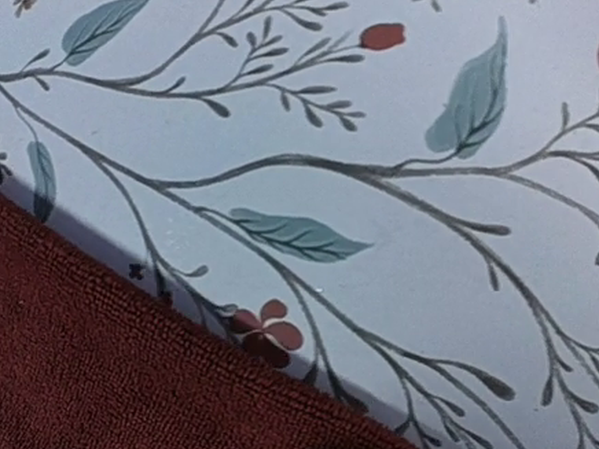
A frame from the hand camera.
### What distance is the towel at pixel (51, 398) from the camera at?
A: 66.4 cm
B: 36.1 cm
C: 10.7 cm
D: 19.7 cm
C: 10.7 cm

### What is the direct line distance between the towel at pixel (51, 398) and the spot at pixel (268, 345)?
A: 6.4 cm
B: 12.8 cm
A: 6.4 cm

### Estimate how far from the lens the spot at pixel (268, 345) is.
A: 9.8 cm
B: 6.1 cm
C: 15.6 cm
A: 9.8 cm

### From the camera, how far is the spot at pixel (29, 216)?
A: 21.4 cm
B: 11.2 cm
B: 11.2 cm

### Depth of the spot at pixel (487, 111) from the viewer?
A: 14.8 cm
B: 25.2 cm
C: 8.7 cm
C: 8.7 cm

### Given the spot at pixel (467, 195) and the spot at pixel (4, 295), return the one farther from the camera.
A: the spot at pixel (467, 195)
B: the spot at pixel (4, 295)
B: the spot at pixel (4, 295)

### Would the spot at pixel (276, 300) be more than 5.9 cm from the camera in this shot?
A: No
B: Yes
B: Yes

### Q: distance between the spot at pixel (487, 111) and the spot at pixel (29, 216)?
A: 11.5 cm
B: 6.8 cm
A: 11.5 cm

